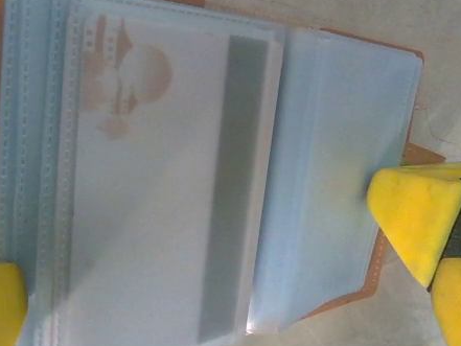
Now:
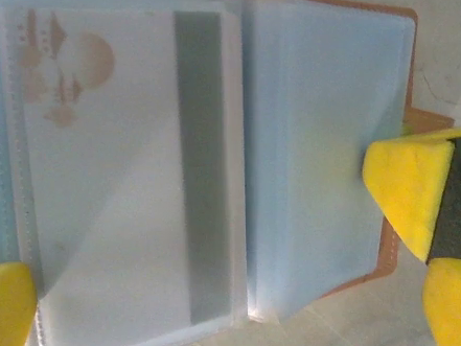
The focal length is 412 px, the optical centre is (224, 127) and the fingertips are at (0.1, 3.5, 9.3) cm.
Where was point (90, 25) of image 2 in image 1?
[155, 38]
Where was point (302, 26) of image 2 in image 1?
[333, 59]
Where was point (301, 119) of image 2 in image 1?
[321, 144]
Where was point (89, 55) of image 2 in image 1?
[149, 69]
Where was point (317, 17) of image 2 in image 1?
[346, 52]
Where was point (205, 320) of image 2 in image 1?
[210, 339]
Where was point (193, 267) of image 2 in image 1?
[208, 283]
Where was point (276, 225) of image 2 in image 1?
[285, 242]
